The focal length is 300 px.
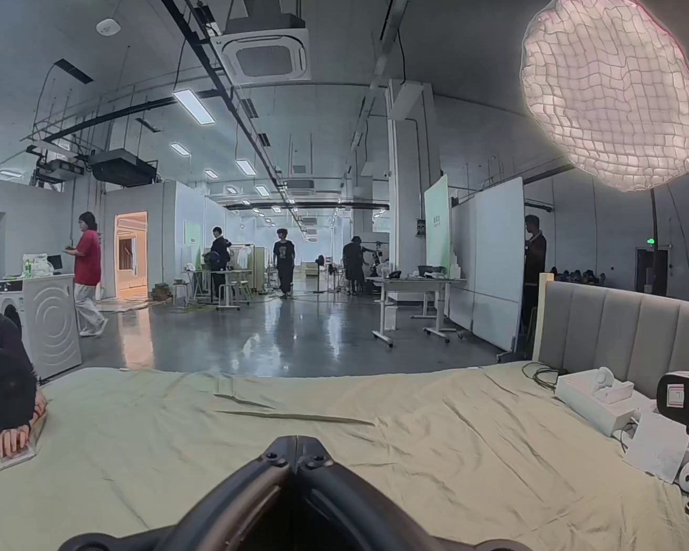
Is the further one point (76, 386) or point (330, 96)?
point (330, 96)

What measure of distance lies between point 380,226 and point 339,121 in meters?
2.84

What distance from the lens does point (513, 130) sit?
6.49 metres

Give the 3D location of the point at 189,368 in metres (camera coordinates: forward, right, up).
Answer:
(2.357, -1.396, -0.822)

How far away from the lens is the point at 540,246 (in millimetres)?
3857

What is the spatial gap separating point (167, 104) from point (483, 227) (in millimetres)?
5137

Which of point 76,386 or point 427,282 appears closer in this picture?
point 76,386

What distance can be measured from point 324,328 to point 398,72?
203.34 inches

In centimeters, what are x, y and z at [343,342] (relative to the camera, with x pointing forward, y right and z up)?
(338.6, -0.6, -76.8)

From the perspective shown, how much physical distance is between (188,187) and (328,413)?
7709mm

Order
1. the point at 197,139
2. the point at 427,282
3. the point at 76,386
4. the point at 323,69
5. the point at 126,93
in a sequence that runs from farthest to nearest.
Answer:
1. the point at 197,139
2. the point at 323,69
3. the point at 126,93
4. the point at 427,282
5. the point at 76,386

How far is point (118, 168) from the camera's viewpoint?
5.24 metres

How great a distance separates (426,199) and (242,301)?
13.556 ft

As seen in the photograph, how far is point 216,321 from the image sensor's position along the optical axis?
4.31 meters

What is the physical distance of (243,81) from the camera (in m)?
3.27

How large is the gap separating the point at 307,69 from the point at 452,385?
3.77m

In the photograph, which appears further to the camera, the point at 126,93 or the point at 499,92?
the point at 499,92

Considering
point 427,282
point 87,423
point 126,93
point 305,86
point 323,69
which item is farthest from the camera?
point 305,86

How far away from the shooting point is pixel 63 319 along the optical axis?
172.7 cm

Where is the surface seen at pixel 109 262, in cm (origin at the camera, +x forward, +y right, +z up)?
(601.1, -590.7, 49.2)

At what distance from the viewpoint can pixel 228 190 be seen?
24.173ft

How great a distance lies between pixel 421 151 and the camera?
245.54 inches

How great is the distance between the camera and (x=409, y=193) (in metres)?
6.25
